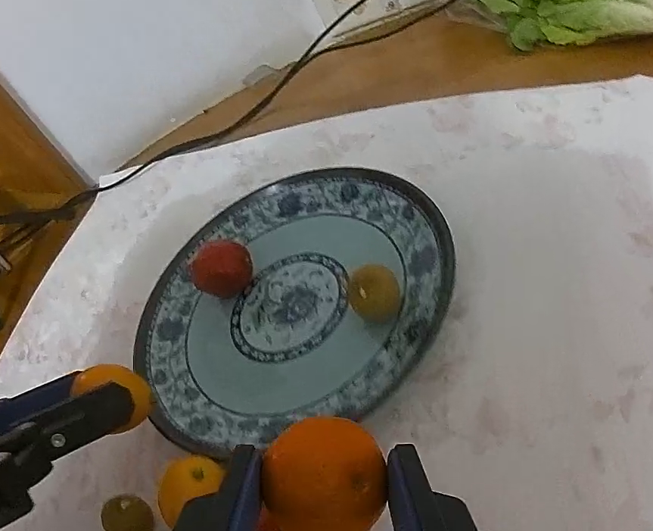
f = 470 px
Input: dist point 136,78 to point 35,409?
1) 0.691 metres 2) 1.167 metres 3) 0.243 metres 4) 0.410 metres
Output: 4
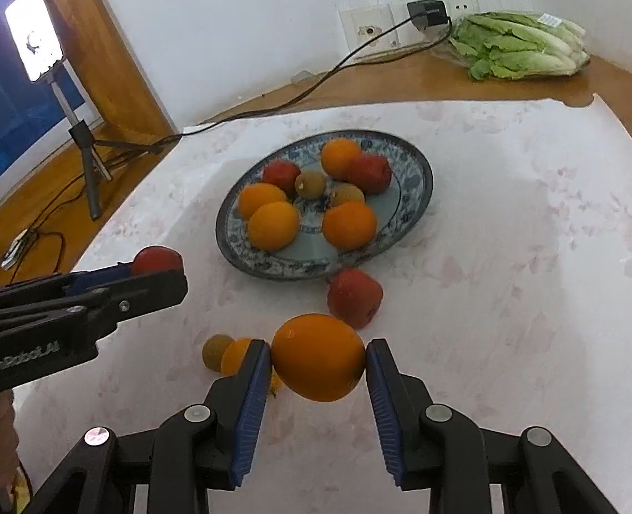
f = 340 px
Input: dist point 350,54 to point 560,185?
1) 3.300 metres 2) 0.840 metres 3) 0.424 metres 4) 1.665 metres
Output: 3
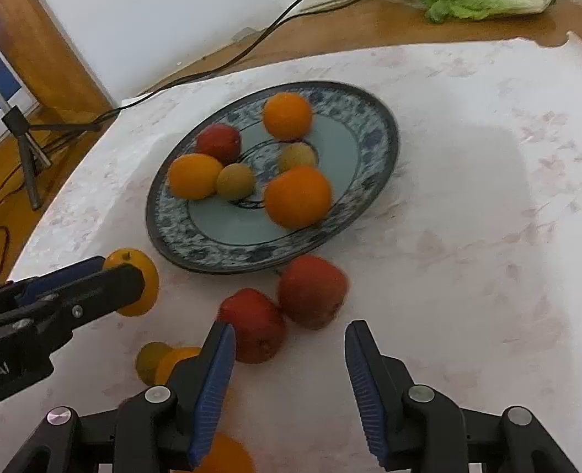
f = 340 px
Input: dist point 78,156 to point 21,255?
1) 0.302 metres 2) 0.109 metres 3) 0.503 metres 4) 0.181 metres
Output: 4
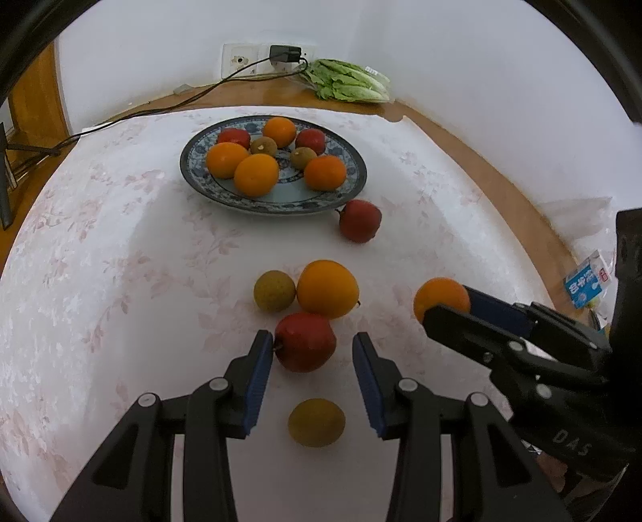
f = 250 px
Input: dist point 324,346 to point 483,369?
1) 0.077 metres 2) 0.480 metres 3) 0.142 metres 4) 0.261 metres
Output: 3
